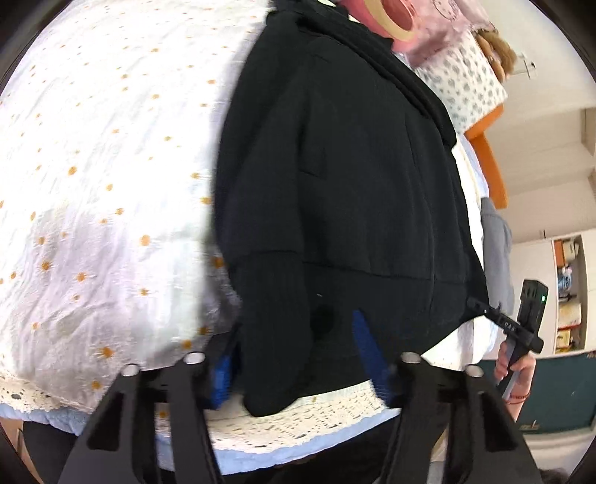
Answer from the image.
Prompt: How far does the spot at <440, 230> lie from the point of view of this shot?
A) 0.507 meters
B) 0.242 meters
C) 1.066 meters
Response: B) 0.242 meters

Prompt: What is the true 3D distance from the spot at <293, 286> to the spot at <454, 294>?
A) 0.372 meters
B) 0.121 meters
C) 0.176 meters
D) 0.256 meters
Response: D) 0.256 meters

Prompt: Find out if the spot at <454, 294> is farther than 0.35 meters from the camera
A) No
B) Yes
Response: A) No

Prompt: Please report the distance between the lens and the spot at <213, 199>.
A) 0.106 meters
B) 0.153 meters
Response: A) 0.106 meters

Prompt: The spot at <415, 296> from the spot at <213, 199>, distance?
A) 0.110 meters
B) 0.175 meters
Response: B) 0.175 meters

